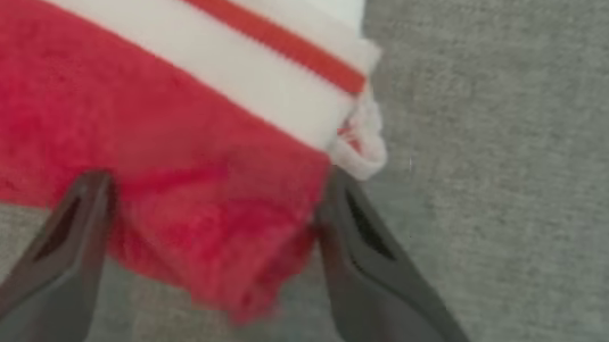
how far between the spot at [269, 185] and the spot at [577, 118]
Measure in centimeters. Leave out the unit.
5.5

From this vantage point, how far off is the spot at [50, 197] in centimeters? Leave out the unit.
9.7

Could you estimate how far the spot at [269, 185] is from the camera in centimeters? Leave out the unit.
9.9

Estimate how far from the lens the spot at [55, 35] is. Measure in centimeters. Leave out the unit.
9.5

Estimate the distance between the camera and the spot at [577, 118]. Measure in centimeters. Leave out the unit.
10.9

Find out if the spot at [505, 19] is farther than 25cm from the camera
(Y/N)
N

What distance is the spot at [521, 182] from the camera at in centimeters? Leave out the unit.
10.7

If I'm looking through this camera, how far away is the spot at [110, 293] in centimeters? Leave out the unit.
10.0

